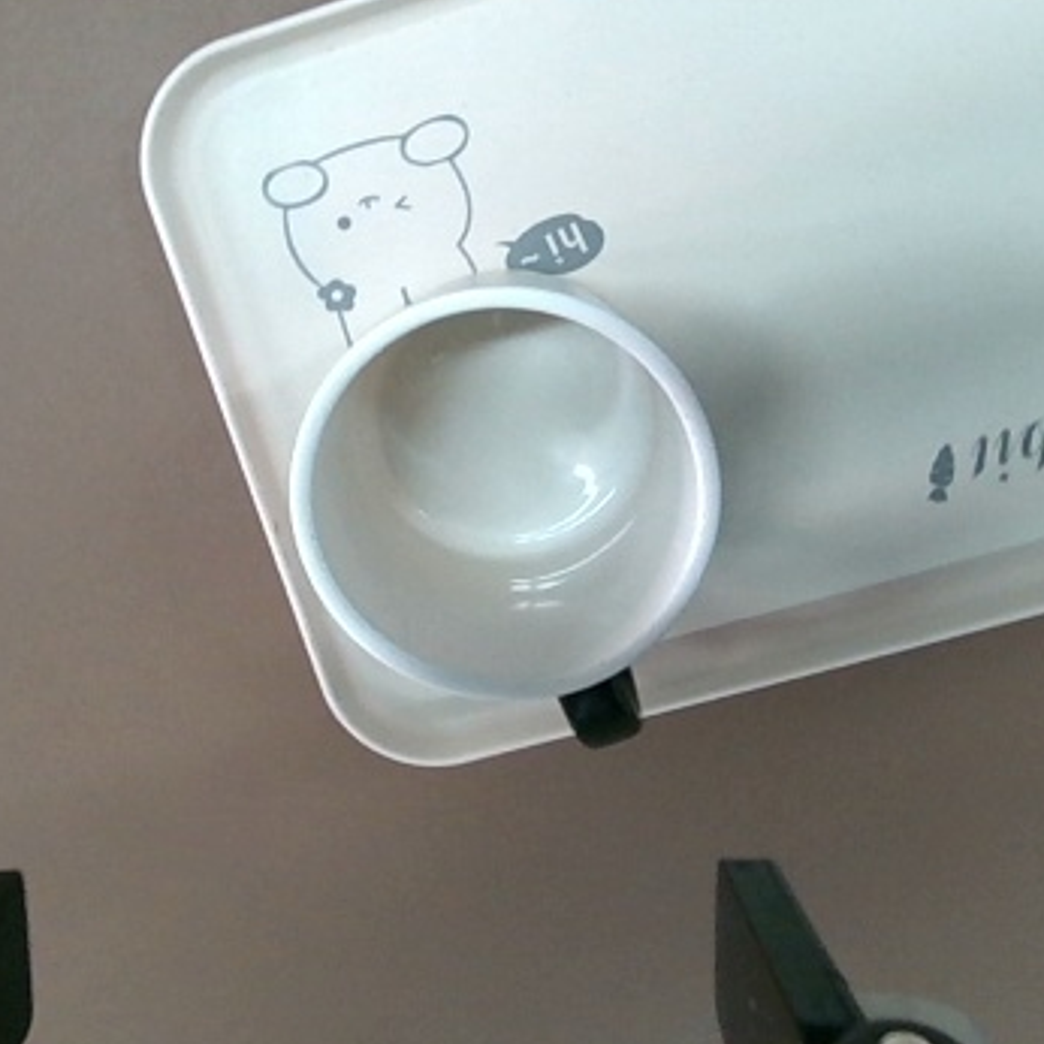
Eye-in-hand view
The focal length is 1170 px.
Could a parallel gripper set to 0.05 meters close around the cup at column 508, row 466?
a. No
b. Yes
a.
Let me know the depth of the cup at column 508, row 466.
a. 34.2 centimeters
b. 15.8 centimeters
a.
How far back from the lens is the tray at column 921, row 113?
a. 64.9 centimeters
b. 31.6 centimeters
b.
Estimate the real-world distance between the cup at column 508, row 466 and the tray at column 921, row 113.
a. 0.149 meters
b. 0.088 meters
a.
